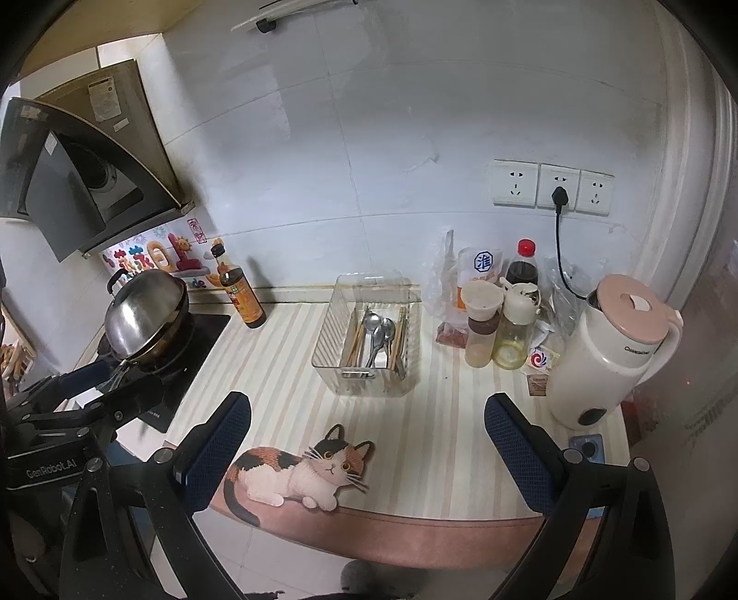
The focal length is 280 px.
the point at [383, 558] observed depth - 0.311 m
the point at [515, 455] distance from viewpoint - 0.080 m
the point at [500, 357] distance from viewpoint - 0.505 m
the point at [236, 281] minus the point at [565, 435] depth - 0.244 m
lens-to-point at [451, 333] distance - 0.565 m
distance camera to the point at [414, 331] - 0.617 m
